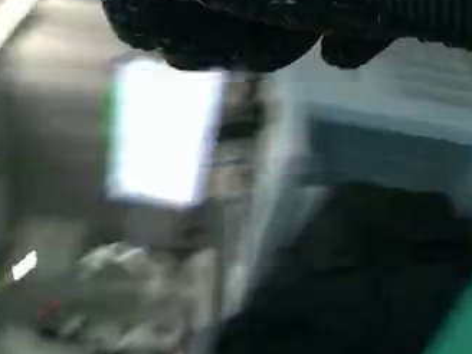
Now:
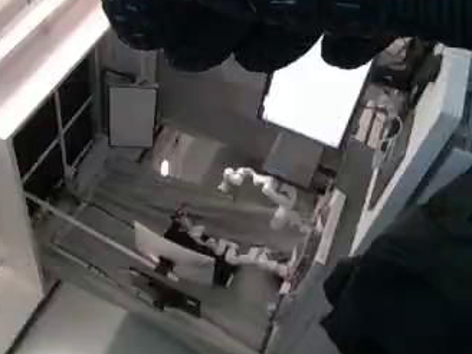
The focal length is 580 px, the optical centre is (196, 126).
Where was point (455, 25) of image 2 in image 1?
on the gripper
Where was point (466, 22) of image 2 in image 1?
on the gripper
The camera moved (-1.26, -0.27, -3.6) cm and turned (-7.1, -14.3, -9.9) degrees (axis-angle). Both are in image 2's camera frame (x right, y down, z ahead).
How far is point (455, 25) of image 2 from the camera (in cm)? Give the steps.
Same point in image 1: it moves with the camera, so can't triangulate
Depth ≈ 6.8 cm
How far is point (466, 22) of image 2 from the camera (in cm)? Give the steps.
Same point in image 1: it moves with the camera, so can't triangulate
Depth ≈ 6.7 cm
